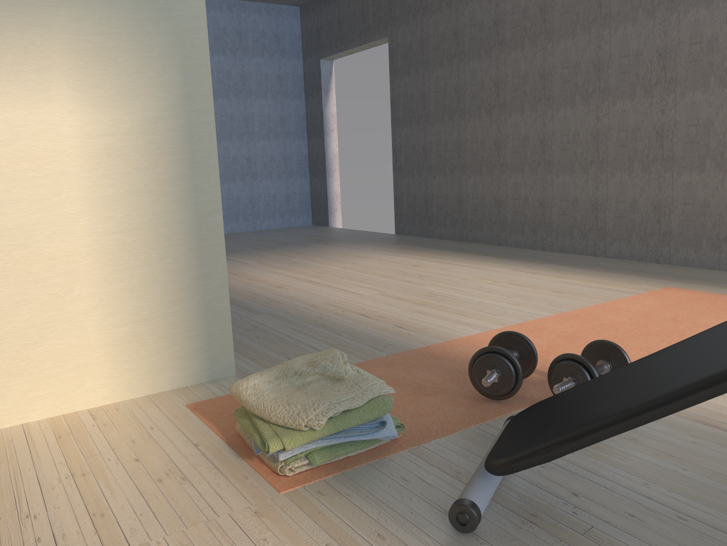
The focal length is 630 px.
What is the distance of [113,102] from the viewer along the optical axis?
203cm

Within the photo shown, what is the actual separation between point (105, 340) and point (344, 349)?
96 cm

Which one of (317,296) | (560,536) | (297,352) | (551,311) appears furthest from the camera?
(317,296)

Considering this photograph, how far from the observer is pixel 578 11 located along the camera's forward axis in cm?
460

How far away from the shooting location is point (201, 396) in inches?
85.2

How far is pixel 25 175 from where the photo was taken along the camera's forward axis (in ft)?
6.29

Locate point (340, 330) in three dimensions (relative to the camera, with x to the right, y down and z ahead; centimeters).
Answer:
(-11, 27, 296)

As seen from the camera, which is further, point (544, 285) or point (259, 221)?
point (259, 221)

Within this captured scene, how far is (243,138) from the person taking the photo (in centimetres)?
777

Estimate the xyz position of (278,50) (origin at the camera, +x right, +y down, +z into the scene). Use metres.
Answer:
(-1.06, -2.78, 7.89)

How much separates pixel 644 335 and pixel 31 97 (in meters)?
2.44

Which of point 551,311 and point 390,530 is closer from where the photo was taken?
point 390,530

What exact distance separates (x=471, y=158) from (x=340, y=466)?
4518mm

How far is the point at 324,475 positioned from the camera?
1564 millimetres

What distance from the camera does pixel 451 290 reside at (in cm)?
375

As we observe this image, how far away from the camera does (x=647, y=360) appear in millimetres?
1416

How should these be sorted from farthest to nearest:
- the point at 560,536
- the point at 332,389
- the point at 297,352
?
1. the point at 297,352
2. the point at 332,389
3. the point at 560,536

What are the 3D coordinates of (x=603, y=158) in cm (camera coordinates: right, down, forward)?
(175, -83, 458)

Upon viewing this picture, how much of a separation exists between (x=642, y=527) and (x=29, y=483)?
4.77ft

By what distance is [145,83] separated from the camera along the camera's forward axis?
6.81ft

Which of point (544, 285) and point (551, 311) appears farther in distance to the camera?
point (544, 285)

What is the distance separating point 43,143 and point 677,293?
3.10m

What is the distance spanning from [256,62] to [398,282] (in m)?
4.79
